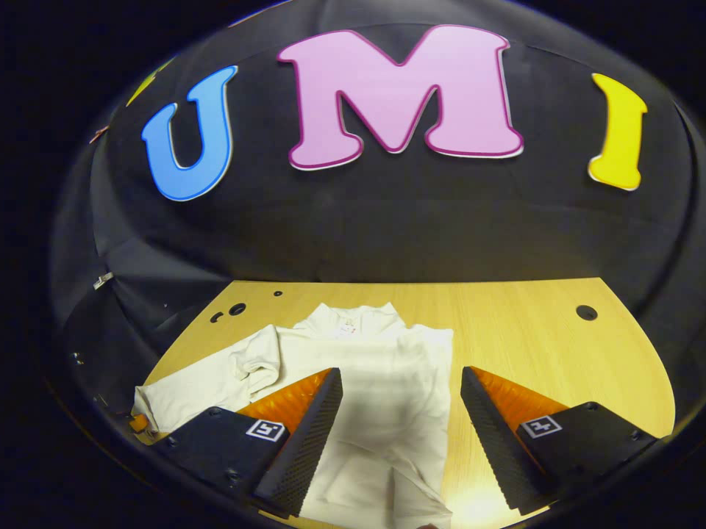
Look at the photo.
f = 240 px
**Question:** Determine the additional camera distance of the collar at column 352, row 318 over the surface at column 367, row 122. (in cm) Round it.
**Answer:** 17

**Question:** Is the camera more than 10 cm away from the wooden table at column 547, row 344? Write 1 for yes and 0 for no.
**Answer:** 1

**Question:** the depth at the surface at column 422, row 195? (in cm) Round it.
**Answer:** 36

